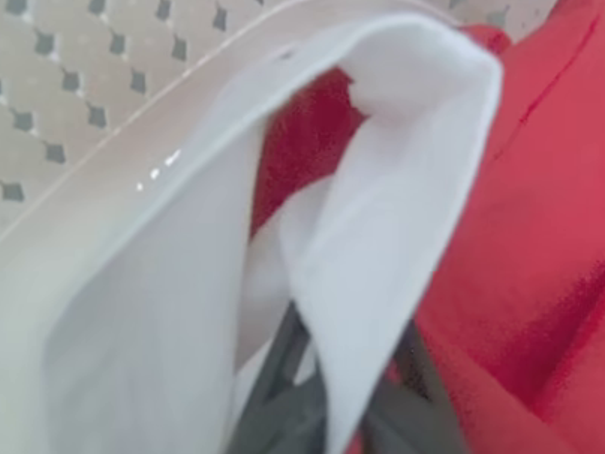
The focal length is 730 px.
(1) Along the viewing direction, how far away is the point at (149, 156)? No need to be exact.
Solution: 19 centimetres or so.
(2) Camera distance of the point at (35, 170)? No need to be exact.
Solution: I'd estimate 17 centimetres.
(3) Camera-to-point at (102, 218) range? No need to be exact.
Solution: I'd estimate 19 centimetres.
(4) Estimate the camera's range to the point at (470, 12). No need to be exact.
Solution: 18 centimetres from the camera.
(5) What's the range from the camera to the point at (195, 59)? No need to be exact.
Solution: Maybe 19 centimetres.
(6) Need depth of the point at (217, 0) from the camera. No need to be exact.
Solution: It's roughly 18 centimetres from the lens.
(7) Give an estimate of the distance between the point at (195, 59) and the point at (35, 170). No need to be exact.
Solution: It's about 5 centimetres.
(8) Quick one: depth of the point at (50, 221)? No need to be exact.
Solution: The depth is 18 centimetres.
